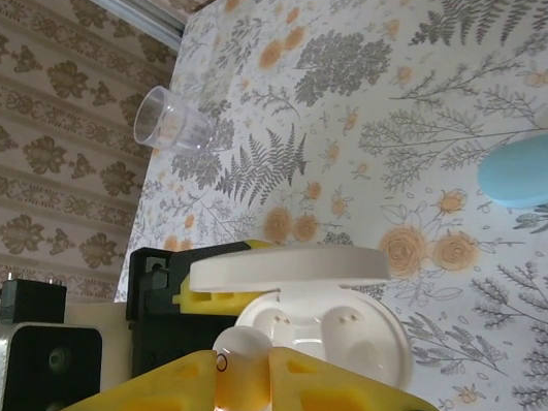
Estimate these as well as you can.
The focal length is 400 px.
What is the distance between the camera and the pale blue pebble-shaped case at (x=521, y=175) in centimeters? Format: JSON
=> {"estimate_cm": 25}
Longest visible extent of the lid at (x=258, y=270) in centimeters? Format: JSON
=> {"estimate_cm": 6}
